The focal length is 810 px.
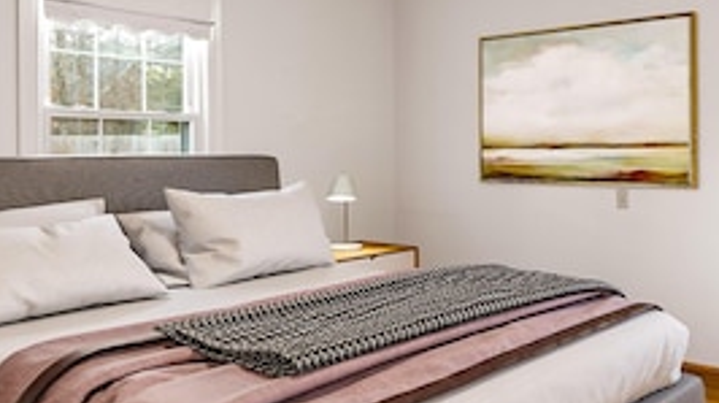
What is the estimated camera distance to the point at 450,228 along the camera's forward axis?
5.56 metres

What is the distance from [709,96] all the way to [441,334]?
2707mm

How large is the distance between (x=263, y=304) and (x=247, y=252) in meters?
0.80

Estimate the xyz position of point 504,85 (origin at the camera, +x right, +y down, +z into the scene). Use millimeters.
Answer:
(944, -742, 5203)

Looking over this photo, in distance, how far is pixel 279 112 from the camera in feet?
16.6

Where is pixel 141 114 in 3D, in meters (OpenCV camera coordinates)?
(-1.14, -0.45, 4.45)

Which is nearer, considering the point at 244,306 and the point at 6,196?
the point at 244,306

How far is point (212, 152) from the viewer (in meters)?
4.69

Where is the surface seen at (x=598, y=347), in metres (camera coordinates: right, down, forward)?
(0.77, 0.47, 2.53)

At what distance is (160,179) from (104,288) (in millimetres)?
1200

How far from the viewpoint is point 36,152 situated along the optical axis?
3989 mm

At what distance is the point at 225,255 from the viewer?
3.59 m

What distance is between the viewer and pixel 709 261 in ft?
14.1

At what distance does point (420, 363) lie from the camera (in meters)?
2.14

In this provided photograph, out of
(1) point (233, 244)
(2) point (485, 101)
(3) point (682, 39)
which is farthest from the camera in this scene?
(2) point (485, 101)

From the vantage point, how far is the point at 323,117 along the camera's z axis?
535cm

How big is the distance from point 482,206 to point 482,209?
2cm

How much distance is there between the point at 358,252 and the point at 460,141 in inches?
50.2

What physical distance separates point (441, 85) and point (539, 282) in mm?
2696

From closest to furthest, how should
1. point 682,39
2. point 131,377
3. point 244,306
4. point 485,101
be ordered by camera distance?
1. point 131,377
2. point 244,306
3. point 682,39
4. point 485,101

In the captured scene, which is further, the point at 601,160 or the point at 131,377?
the point at 601,160

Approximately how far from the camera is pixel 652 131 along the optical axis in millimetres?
4519
